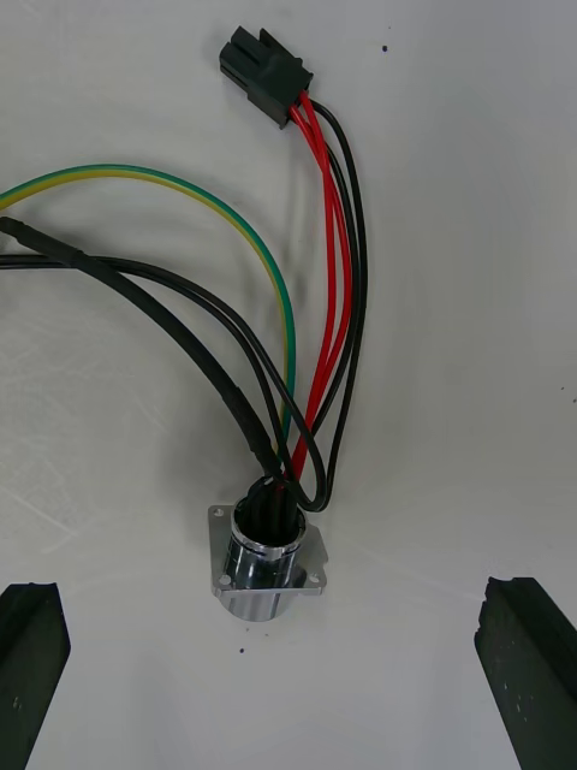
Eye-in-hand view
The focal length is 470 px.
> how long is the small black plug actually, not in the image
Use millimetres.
24
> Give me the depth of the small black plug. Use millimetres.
129
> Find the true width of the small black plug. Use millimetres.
15
